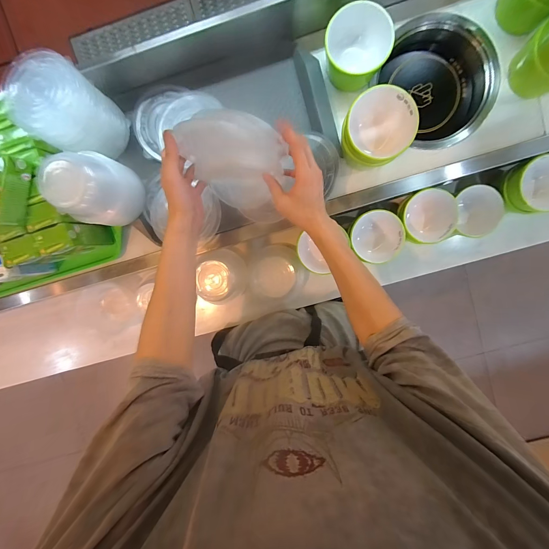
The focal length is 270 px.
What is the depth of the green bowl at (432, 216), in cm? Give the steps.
Opposite edges: (400, 216), (458, 216)
Actual size ≈ 12.3 cm
Size in the image = 458 - 400 = 58 px
Depth = focal length * actual size / size in the image = 270 * 12.3 / 58 = 57.3 cm
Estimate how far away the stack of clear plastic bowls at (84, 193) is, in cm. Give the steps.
Opposite edges: (41, 163), (141, 213)
Actual size ≈ 18.9 cm
Size in the image = sqrt((141 - 41)^2 + (213 - 163)^2) = 112 px
Depth = focal length * actual size / size in the image = 270 * 18.9 / 112 = 45.6 cm
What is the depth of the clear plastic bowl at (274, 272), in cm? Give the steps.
Opposite edges: (275, 244), (275, 299)
Actual size ≈ 12.7 cm
Size in the image = 299 - 244 = 55 px
Depth = focal length * actual size / size in the image = 270 * 12.7 / 55 = 62.3 cm
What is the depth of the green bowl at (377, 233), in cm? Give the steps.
Opposite edges: (349, 236), (405, 236)
Actual size ≈ 12.0 cm
Size in the image = 405 - 349 = 56 px
Depth = focal length * actual size / size in the image = 270 * 12.0 / 56 = 57.9 cm
